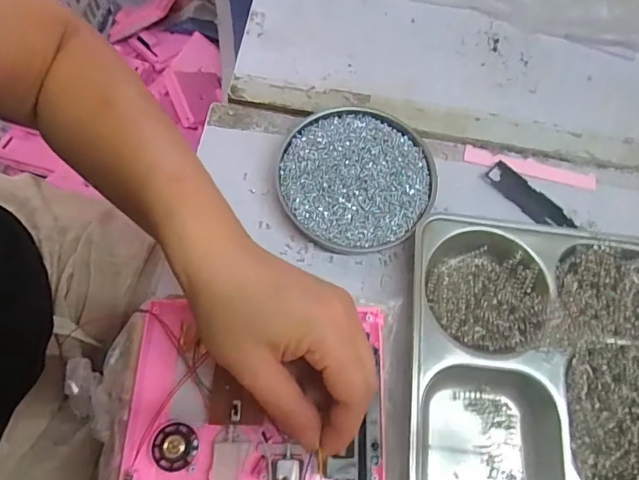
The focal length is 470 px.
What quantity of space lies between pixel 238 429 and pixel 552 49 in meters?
0.47

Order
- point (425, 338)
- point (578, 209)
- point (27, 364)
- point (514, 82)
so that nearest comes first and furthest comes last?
1. point (425, 338)
2. point (27, 364)
3. point (578, 209)
4. point (514, 82)

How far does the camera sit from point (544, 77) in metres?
0.47

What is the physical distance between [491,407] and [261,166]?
0.897 feet

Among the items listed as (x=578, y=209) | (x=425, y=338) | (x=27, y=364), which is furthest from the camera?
(x=578, y=209)

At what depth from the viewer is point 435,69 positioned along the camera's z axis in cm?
47.7

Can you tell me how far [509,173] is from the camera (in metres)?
0.43

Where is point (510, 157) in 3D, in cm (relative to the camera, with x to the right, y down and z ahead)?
(18.0, -7.8, 43.6)

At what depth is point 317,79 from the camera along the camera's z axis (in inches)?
17.99

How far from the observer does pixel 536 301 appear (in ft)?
1.19

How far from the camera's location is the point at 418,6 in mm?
493

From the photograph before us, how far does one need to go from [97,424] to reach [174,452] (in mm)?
59

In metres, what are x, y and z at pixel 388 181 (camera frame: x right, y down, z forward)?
(0.060, -0.051, 0.403)

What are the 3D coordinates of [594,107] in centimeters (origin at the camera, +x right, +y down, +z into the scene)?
(27.9, -13.4, 46.7)

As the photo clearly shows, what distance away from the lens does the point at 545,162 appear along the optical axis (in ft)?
1.44

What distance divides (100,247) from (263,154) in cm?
17.2

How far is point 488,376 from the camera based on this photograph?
0.35m

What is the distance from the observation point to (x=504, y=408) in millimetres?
357

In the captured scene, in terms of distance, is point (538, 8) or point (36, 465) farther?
point (538, 8)

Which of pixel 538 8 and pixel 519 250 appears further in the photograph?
pixel 538 8

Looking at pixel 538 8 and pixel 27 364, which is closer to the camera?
pixel 27 364

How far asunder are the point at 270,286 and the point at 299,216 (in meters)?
0.15
